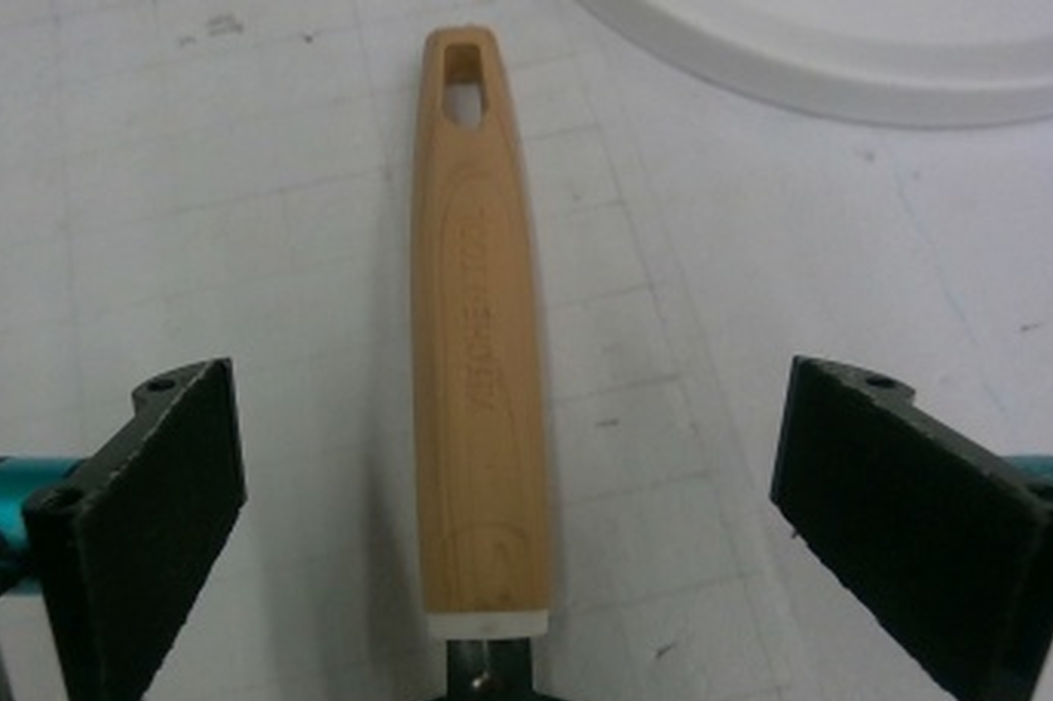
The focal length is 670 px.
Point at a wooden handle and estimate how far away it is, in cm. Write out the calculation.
Location: (479, 430)
Edges: (415, 335), (537, 329)
Apparent span = √((537 - 415)² + (335 - 329)²) = 122 px
Actual span ≈ 2.1 cm
Depth = focal length · actual span / apparent span = 670 · 2.1 / 122 = 11.5 cm
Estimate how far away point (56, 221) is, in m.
0.143
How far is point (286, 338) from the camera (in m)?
0.134
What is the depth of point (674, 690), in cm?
11.4
